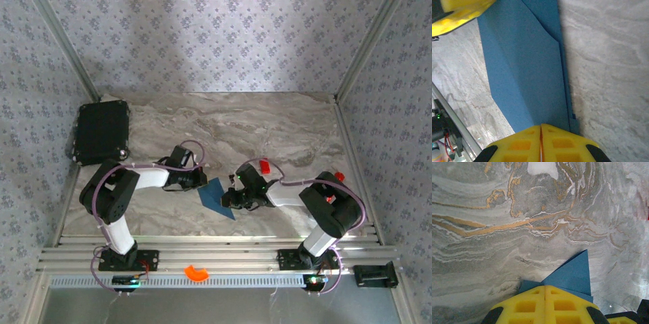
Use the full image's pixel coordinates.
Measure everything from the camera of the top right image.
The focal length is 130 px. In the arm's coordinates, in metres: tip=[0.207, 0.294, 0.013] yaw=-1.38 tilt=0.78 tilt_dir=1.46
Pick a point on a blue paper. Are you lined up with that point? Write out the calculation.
Blue paper: pixel (530, 74)
Going straight down, the gripper lands at: (544, 129)
Error right in the picture ≈ -0.011 m
Error up in the picture ≈ 0.040 m
Picture right, in the arm's axes = (cos(yaw), sin(yaw)) = (cos(-1.38), sin(-1.38)) = (0.190, -0.982)
Picture up, in the arm's axes = (-sin(yaw), cos(yaw)) = (0.982, 0.190)
Move = error right * picture right + error up * picture up = -0.011 * (0.190, -0.982) + 0.040 * (0.982, 0.190) = (0.037, 0.018) m
Target = tip + move = (0.207, 0.294) + (0.037, 0.018) = (0.244, 0.312) m
Length of the move = sqrt(0.037^2 + 0.018^2) = 0.041 m
Lined up (within 0.02 m)? 0.041 >= 0.02, so no
